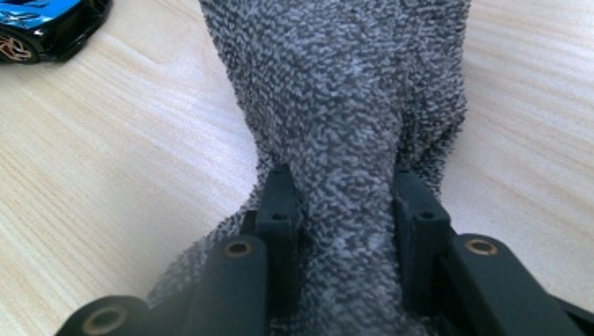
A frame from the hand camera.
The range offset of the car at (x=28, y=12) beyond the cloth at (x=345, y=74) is 7.8 centimetres.
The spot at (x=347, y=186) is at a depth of 7.7 centimetres.
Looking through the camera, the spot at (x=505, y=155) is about 11.8 centimetres away.
